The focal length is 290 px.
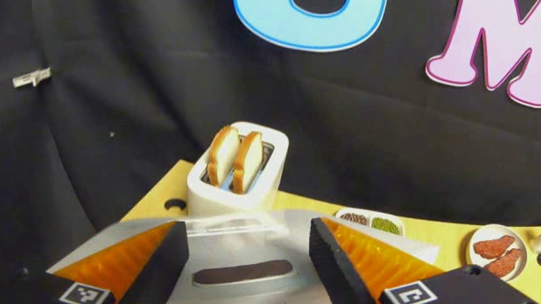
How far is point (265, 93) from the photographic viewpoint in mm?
572

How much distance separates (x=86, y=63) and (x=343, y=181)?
28.46 inches

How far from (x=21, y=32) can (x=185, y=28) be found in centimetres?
44.9

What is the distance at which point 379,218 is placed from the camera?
0.576 meters

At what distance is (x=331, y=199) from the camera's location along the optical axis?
2.344 ft

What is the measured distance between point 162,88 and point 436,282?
649 mm

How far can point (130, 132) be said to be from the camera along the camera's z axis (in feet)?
2.335

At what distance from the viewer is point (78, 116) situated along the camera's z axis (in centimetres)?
65.6

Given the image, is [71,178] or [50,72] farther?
[71,178]

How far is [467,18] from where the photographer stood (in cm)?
36.9

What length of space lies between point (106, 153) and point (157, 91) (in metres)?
0.309

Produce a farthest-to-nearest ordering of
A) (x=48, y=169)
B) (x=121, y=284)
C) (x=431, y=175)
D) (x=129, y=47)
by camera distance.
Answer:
(x=48, y=169) > (x=431, y=175) > (x=129, y=47) > (x=121, y=284)

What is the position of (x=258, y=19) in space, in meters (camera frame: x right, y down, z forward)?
(-0.019, -0.280, 0.476)

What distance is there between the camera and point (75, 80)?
591 mm

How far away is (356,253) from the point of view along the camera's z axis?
4.80 inches

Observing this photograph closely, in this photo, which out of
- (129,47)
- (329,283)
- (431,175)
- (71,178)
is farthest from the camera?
(71,178)

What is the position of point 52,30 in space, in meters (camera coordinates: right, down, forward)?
(-0.550, -0.323, 0.493)

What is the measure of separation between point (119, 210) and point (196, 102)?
0.579 meters

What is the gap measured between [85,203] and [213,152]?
692 mm

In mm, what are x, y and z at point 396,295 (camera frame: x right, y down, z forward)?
(43, 58, 78)

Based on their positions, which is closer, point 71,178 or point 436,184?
point 436,184

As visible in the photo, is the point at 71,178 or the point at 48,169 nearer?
the point at 48,169

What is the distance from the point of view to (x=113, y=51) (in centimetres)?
56.4
